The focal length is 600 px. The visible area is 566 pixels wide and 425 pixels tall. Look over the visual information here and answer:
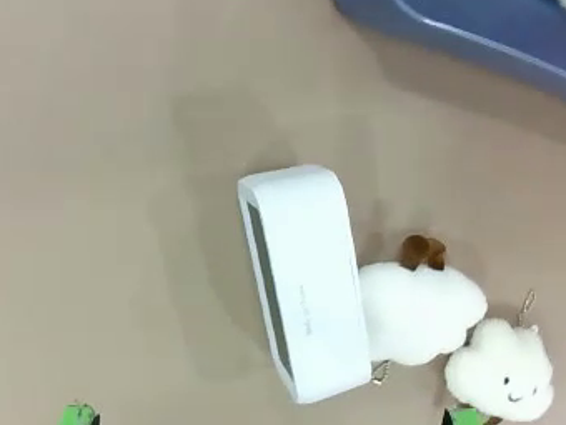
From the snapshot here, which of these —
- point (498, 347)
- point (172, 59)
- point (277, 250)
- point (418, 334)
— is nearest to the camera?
point (277, 250)

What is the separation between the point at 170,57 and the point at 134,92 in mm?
31

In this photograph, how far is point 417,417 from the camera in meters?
0.447

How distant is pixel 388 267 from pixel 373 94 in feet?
0.373

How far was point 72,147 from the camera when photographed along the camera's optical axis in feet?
1.150

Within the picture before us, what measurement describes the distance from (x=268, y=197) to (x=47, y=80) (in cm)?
15.3

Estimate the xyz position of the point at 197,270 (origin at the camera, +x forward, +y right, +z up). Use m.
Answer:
(0.383, -0.055, -0.037)

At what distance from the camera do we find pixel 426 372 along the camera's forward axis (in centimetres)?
44.1

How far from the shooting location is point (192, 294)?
0.384 m

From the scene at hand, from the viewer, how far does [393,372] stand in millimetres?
433

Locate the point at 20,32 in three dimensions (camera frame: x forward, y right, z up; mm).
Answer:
(331, -156, 111)

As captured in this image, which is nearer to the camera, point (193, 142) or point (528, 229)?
point (193, 142)

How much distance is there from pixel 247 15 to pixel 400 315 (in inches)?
8.36

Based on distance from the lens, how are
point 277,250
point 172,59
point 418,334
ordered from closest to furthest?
point 277,250
point 172,59
point 418,334

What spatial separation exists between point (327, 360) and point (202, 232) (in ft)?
0.369

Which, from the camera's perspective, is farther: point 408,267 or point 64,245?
point 408,267

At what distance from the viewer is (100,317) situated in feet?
1.221

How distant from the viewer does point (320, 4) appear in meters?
0.373

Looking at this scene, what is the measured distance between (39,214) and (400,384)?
0.932ft

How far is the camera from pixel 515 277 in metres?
0.446

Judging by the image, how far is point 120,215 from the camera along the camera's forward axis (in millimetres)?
365

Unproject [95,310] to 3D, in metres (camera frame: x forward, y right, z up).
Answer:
(0.370, -0.120, -0.062)

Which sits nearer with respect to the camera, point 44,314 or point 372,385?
point 44,314
